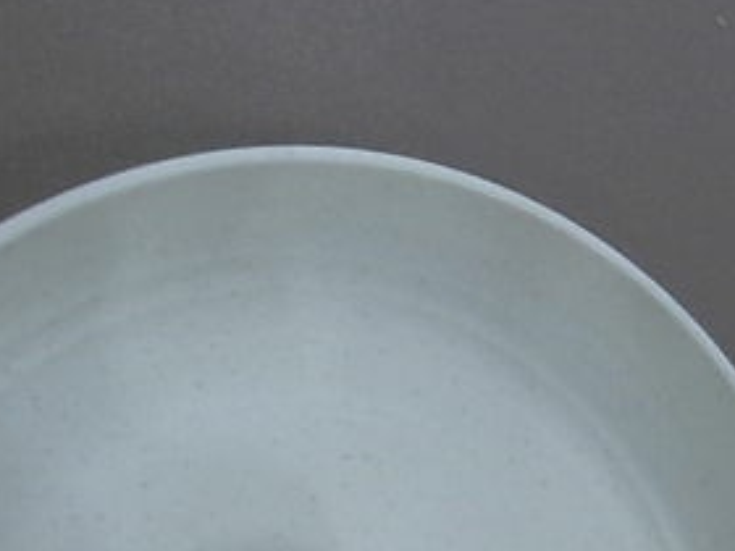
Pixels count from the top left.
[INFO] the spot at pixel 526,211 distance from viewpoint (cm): 22.0
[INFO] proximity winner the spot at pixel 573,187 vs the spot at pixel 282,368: spot at pixel 282,368
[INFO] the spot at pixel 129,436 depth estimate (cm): 20.4
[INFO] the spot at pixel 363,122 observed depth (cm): 23.9
